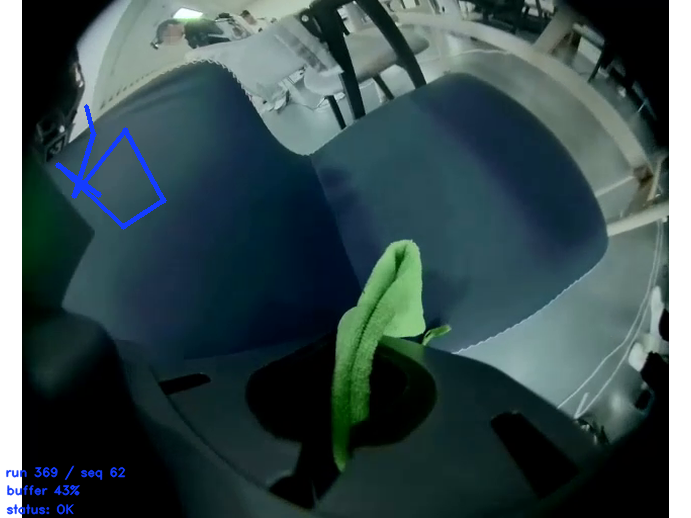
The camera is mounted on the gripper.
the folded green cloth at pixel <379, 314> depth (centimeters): 8.7
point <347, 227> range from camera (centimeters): 20.6
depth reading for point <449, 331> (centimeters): 13.9
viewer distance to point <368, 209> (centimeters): 19.6
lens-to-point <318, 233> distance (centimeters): 18.9
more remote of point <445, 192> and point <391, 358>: point <445, 192>
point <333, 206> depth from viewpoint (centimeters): 21.8
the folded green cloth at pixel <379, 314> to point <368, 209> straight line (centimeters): 14.6
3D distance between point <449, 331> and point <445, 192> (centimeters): 15.9
